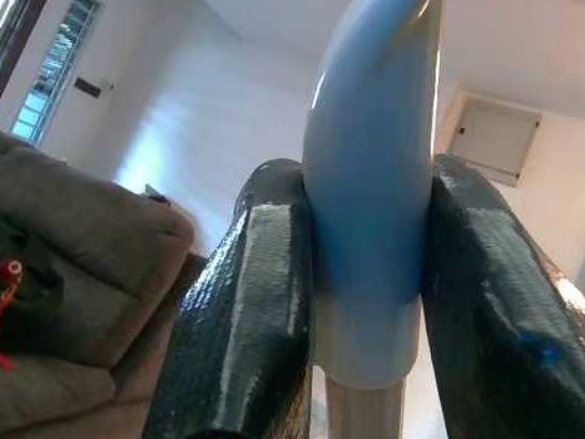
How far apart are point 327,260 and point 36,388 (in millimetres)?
1030

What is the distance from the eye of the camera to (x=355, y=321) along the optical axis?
0.298 ft

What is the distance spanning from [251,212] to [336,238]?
0.02 m

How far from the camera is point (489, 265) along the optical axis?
64 millimetres

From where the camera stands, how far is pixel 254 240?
0.07 metres

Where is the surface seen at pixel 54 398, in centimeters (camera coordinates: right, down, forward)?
(-43.2, 32.2, 96.2)

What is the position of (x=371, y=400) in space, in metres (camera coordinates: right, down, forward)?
(0.015, 0.035, 0.102)

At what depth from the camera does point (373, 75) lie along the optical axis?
67 mm

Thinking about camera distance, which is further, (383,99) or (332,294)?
(332,294)

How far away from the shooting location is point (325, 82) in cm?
7.3

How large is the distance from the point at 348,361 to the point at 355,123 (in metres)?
0.05

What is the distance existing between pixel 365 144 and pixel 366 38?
0.01m

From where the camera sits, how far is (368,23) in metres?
0.06

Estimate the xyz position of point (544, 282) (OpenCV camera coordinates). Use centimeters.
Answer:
(3.0, 0.7, 6.1)

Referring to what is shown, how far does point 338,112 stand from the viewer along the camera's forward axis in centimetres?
7.1

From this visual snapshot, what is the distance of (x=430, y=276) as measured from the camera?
84 mm

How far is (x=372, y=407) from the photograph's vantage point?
10.3cm
